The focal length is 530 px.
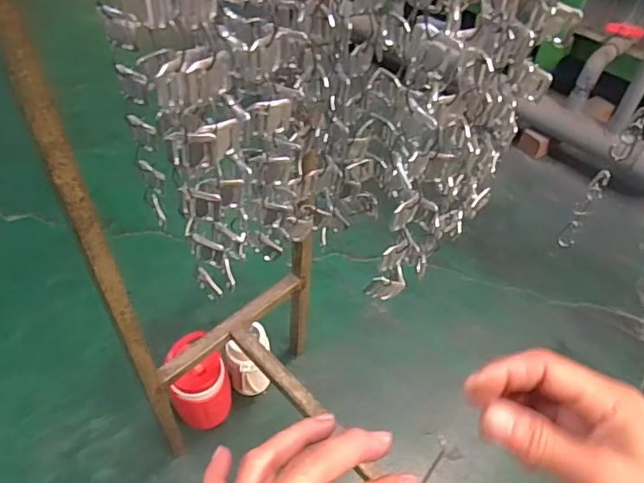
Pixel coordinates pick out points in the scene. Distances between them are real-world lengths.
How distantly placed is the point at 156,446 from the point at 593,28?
1.94 m

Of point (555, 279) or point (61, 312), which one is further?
point (555, 279)

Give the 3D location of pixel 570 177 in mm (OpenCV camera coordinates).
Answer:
(887, -227, 1901)

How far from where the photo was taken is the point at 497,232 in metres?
1.78

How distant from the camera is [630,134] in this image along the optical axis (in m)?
1.76

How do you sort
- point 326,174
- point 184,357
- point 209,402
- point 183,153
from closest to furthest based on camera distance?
point 183,153 < point 326,174 < point 184,357 < point 209,402

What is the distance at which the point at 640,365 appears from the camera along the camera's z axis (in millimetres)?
1426

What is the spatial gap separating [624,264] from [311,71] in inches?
63.41

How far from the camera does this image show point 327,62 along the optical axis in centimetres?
44.2

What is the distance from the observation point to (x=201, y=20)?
0.31 meters

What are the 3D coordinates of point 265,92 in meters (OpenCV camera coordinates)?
(-0.043, -0.113, 0.405)

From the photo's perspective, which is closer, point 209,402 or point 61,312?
point 209,402

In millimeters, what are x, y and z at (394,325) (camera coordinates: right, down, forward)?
(196, 229, 1445)

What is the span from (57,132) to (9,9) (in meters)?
0.13

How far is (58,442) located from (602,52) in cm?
189.9

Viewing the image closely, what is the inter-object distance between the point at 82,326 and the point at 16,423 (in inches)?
9.92

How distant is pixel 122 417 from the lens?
1.22 m

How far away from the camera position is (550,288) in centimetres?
162.4

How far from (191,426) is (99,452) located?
219mm

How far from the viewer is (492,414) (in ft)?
0.83

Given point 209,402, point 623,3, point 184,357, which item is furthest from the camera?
point 623,3

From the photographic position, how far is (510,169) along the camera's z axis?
1.94 meters

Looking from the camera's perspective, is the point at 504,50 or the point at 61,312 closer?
the point at 504,50
